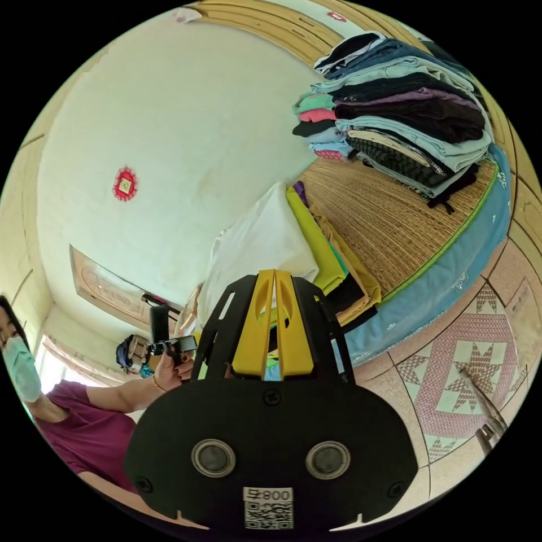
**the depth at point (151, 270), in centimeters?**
130cm

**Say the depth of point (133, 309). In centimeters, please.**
169cm

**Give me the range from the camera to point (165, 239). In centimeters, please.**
111cm

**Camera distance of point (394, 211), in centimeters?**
33cm

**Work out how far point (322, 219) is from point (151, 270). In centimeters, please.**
161cm

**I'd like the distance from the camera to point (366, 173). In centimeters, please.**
47cm

